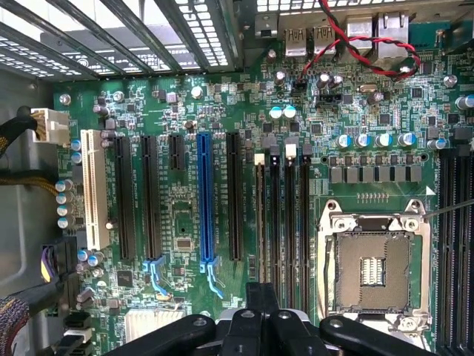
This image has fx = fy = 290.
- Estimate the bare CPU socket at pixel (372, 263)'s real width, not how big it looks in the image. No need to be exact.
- 0.05 m
